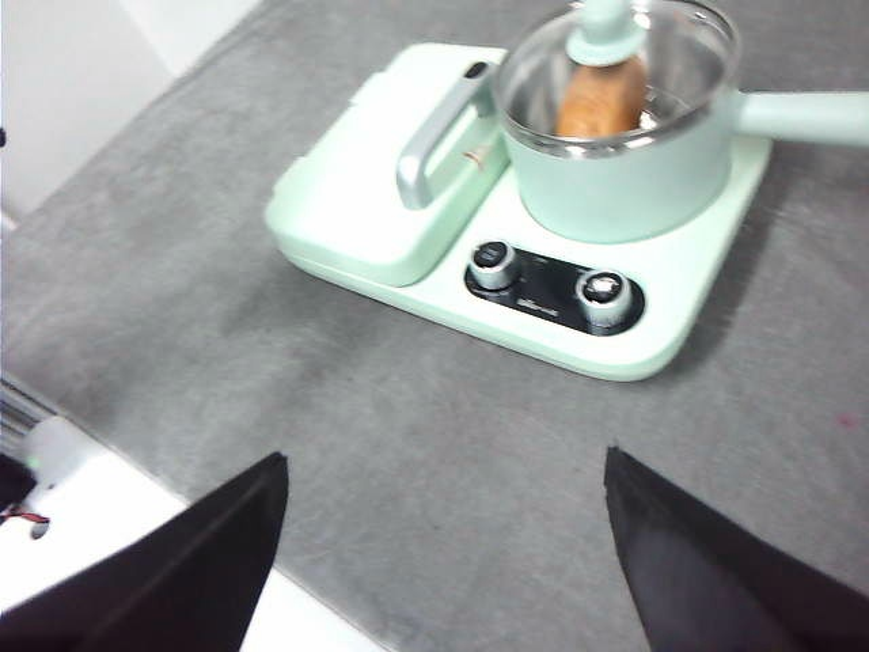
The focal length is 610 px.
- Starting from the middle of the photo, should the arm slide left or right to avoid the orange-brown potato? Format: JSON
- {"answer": "left"}
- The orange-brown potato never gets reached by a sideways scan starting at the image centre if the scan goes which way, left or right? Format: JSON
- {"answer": "left"}
